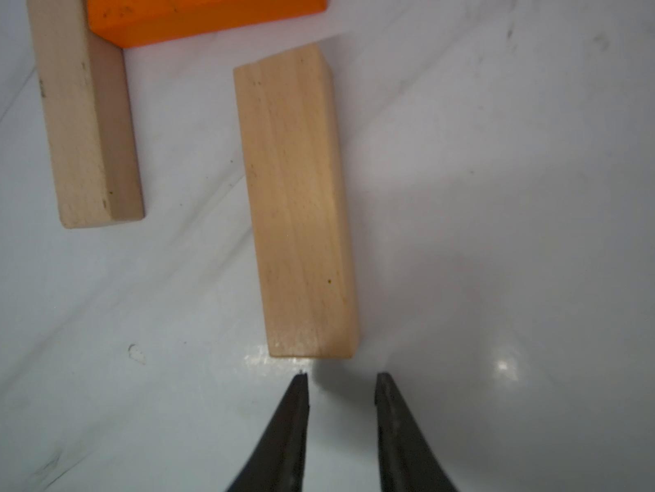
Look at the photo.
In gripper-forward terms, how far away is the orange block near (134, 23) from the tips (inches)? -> Something like 2.2in.
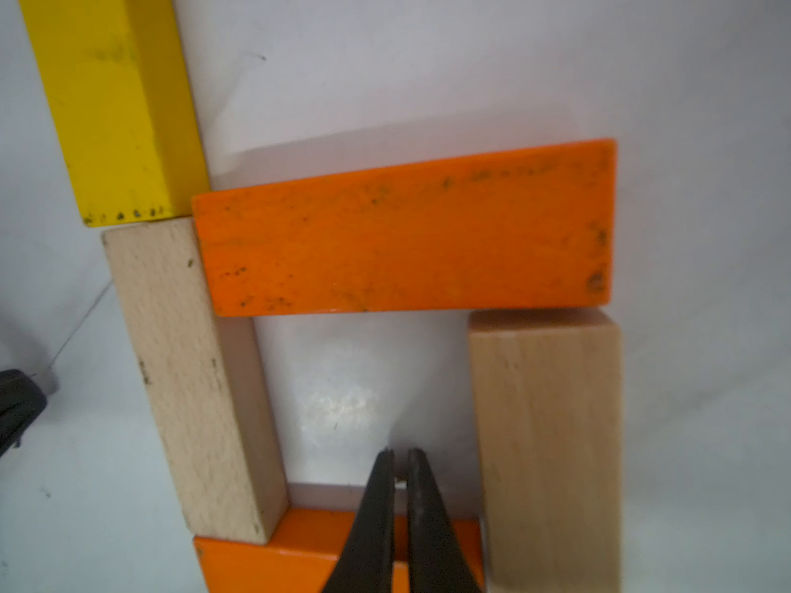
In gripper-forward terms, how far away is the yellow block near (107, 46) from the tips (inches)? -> Something like 1.0in.
